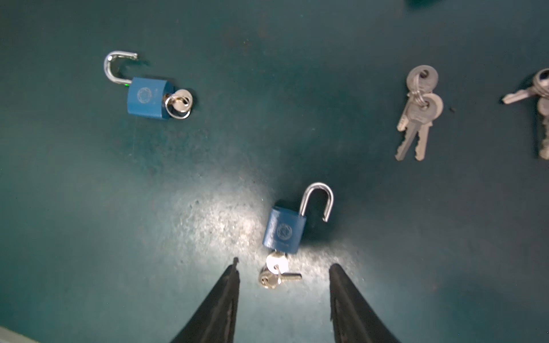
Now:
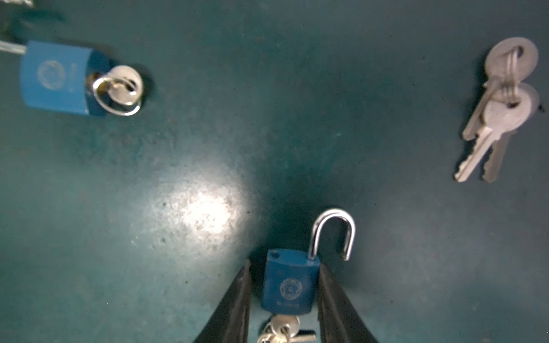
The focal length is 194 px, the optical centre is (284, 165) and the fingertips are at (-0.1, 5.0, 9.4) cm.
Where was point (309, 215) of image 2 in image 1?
[295, 184]
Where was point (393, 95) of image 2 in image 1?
[348, 103]
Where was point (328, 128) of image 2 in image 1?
[306, 125]
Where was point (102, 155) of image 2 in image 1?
[164, 144]
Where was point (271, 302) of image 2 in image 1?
[270, 241]
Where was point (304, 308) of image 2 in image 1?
[293, 247]
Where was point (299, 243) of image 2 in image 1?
[290, 205]
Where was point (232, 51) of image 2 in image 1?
[246, 79]
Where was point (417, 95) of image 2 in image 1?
[364, 102]
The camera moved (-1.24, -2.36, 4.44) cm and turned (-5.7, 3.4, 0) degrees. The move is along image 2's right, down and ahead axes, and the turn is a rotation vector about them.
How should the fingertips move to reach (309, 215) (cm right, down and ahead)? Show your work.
In image 1: (295, 184)
Lens distortion: small
With the camera's turn undone = (295, 184) rotated by (5.7, -3.4, 0) degrees = (283, 165)
Shift in y = 165 − 215 = -50 px
Pixels from centre = 165 − 165 = 0 px
Depth = (focal length × move down − pixels from centre × move ahead) / shift = (194 × (-2.36) − 0 × 4.44) / (-50) = (-457.84 − 0) / (-50) = -457.84 / (-50) = 9.2 cm
Right of the camera ≈ 1.2 cm
Down from the camera ≈ 2.2 cm
Offset = (right, down, depth) − fingertips = (1.2, 2.2, 9.2) − (-0.1, 5.0, 9.4) = (1.3, -2.8, -0.2) cm
Is that point where the fingertips would close? no
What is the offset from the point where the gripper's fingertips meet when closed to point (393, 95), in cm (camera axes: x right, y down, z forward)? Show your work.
In image 1: (348, 103)
Lens distortion: small
With the camera's turn undone = (348, 103) rotated by (5.7, -3.4, 0) degrees = (338, 82)
Shift in x = 338 − 393 = -55 px
Pixels from centre = 338 − 284 = 54 px
Depth = (focal length × move right − pixels from centre × move ahead) / shift = (194 × (-1.24) − 54 × 4.44) / (-55) = (-240.56 − 239.76) / (-55) = -480.32 / (-55) = 8.7 cm
Right of the camera ≈ 4.9 cm
Down from the camera ≈ -3.0 cm
Offset = (right, down, depth) − fingertips = (4.9, -3.0, 8.7) − (-0.1, 5.0, 9.4) = (5.0, -8.0, -0.7) cm
Is that point where the fingertips would close? no
